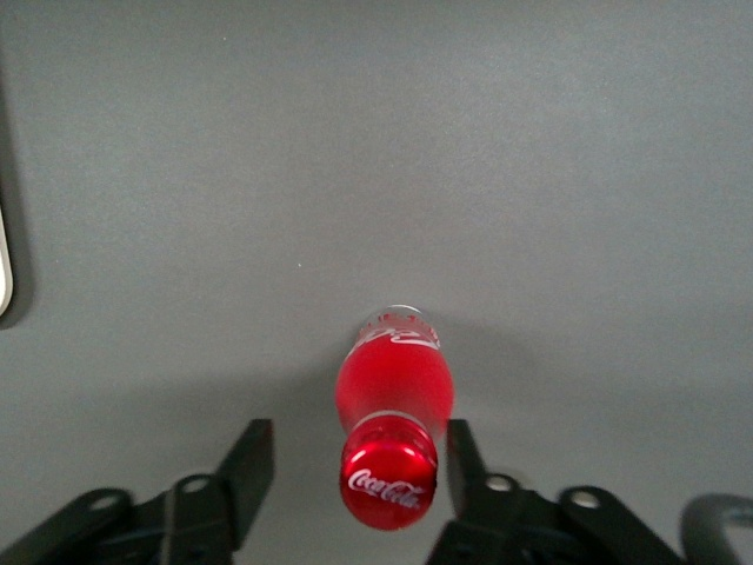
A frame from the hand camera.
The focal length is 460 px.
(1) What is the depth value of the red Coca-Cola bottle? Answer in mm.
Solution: Approx. 170mm
